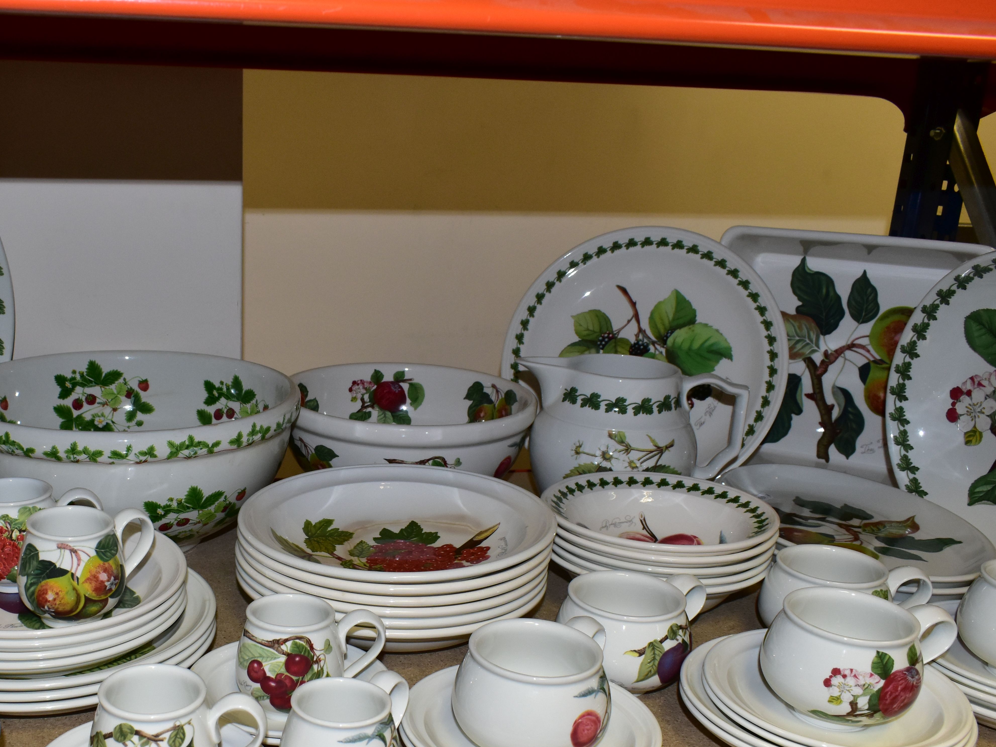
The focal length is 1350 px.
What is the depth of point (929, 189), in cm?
118.2
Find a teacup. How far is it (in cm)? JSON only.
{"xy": [851, 654], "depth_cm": 80.3}
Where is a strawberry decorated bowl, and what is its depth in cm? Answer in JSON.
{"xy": [132, 430], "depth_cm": 103.4}
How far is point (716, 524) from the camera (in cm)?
103.0
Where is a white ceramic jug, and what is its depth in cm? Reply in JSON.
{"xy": [622, 418], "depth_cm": 106.9}
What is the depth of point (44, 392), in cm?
109.9
